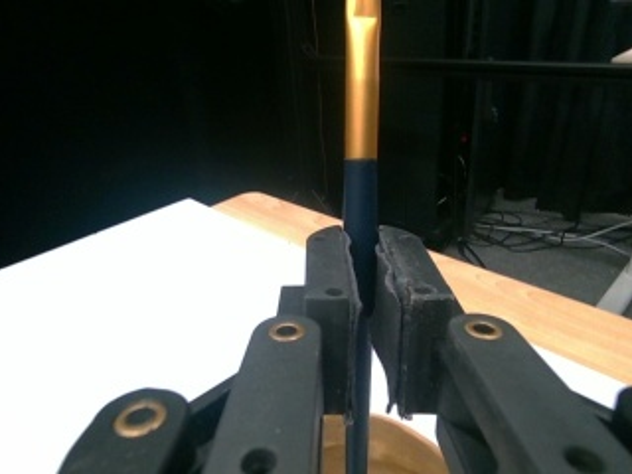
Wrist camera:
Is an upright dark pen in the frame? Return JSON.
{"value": true}

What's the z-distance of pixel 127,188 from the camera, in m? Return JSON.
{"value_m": 1.0}

